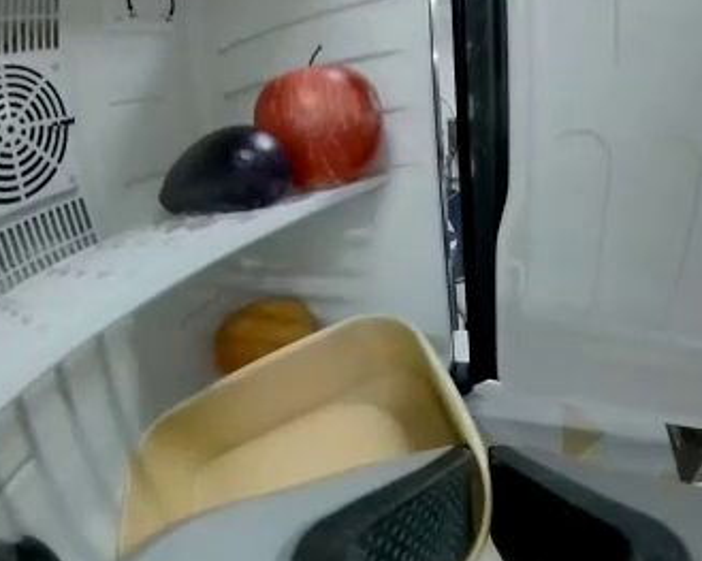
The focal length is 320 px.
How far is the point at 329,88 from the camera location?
173mm

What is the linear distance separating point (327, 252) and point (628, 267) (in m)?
0.250

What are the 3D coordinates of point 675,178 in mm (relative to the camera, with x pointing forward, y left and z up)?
(126, -192, 70)

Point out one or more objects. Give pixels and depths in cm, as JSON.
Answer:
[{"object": "dark fruit", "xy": [225, 171], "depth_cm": 16.2}, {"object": "apple", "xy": [321, 122], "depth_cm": 17.5}, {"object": "orange", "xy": [265, 327], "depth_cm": 30.5}]

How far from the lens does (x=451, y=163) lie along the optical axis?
0.716ft

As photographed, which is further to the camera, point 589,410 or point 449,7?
point 589,410

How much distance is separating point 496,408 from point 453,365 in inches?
2.58

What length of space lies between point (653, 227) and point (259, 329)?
1.075 feet

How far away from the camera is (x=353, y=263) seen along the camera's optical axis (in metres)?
0.294

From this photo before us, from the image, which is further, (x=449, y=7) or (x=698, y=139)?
(x=449, y=7)

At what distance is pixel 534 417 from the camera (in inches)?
10.28

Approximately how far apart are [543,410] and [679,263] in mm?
193

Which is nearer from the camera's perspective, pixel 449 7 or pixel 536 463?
pixel 536 463

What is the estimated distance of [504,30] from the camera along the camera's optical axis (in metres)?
0.154

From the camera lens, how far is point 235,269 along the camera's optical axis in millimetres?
354

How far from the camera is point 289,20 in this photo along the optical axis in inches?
8.87

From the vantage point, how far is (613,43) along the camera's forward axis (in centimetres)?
12.3

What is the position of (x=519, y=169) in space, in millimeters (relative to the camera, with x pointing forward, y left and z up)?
(182, -104, 75)
